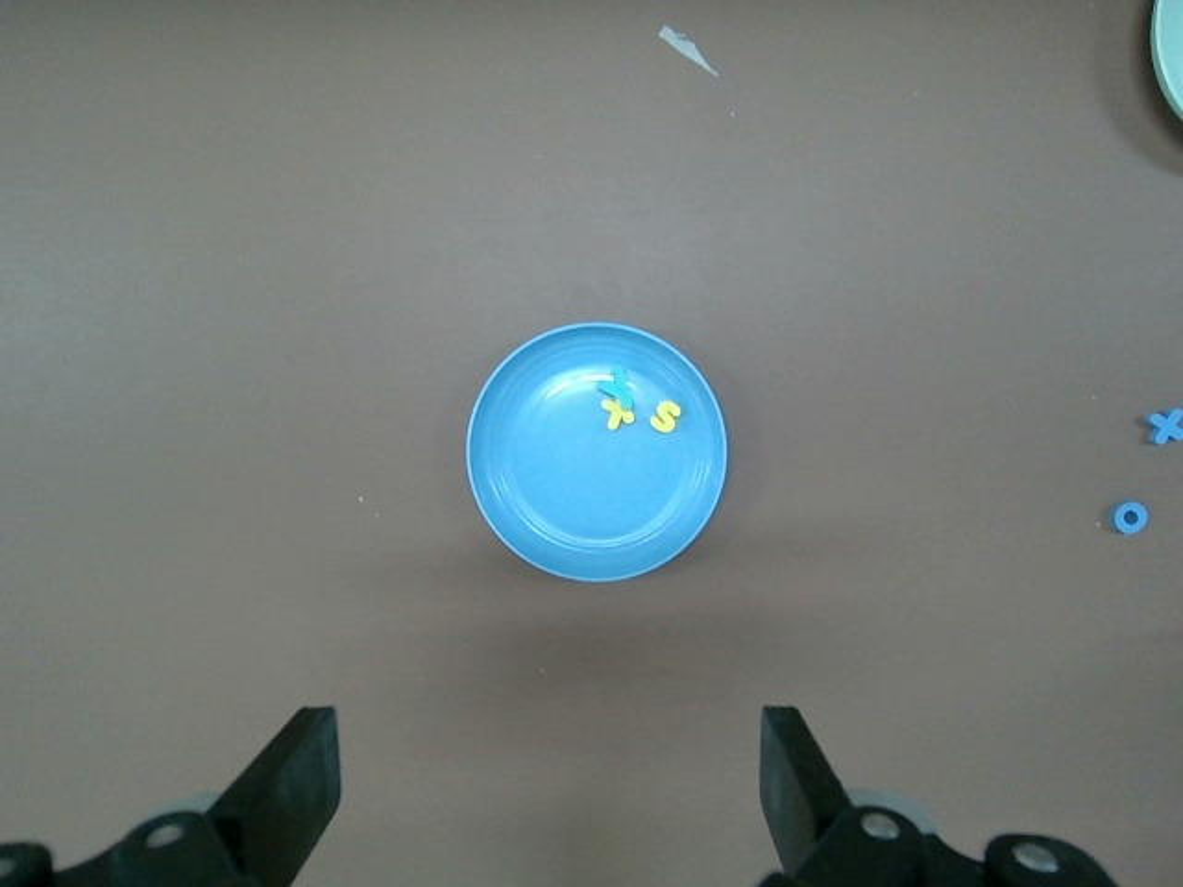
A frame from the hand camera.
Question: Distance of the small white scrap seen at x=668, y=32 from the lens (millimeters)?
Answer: About 535 mm

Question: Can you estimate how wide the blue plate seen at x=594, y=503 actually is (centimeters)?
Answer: About 19.5 cm

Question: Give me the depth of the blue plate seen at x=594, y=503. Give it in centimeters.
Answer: About 56.3 cm

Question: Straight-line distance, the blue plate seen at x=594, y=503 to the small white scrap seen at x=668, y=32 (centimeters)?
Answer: About 36.2 cm

